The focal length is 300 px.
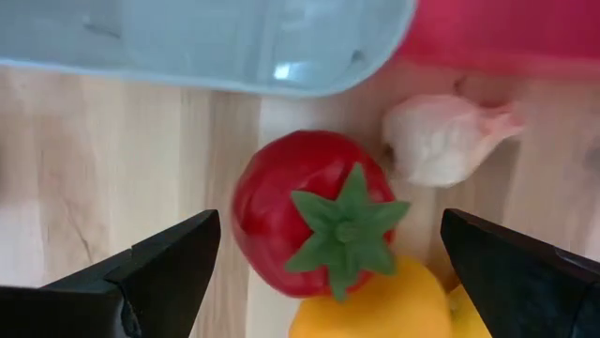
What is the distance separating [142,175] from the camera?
16.8 cm

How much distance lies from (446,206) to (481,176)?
2.2 cm

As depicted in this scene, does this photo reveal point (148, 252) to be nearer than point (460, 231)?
Yes

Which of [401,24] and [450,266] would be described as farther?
[450,266]

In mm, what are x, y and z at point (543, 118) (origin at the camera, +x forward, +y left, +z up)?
(142, -114, 25)

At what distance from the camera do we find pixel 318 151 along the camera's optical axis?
10.8 cm

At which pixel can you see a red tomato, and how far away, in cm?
(309,211), 10.1 cm

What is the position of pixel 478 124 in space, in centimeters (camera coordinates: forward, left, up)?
(11.3, -6.6, 1.8)

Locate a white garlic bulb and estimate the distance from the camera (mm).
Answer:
(441, 141), 114 mm

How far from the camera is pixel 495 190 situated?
0.495ft

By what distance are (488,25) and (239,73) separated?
11.6 centimetres

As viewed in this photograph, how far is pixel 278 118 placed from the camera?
15.5cm

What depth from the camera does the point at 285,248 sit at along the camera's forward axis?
0.339 feet

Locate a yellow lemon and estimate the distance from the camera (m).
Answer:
[376,305], 0.125 m

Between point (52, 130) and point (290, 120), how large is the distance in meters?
0.136

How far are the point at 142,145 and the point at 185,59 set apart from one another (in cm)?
5.3

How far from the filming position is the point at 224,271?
0.174 m

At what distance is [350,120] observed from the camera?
0.497 ft

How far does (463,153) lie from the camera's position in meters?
0.115

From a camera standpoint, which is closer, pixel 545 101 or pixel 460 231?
pixel 460 231
